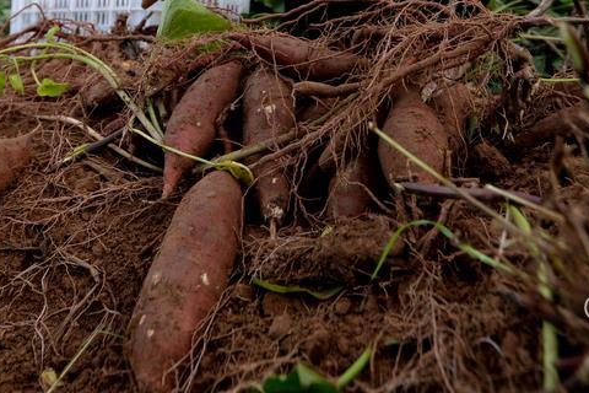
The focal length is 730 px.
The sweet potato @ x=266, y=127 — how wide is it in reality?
about 54 mm
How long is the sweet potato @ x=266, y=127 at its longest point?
about 155 mm
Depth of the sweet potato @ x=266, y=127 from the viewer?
about 739 mm
